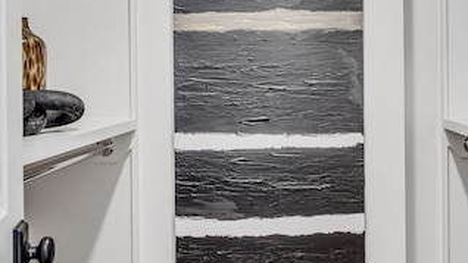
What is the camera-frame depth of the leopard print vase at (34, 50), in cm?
232.6
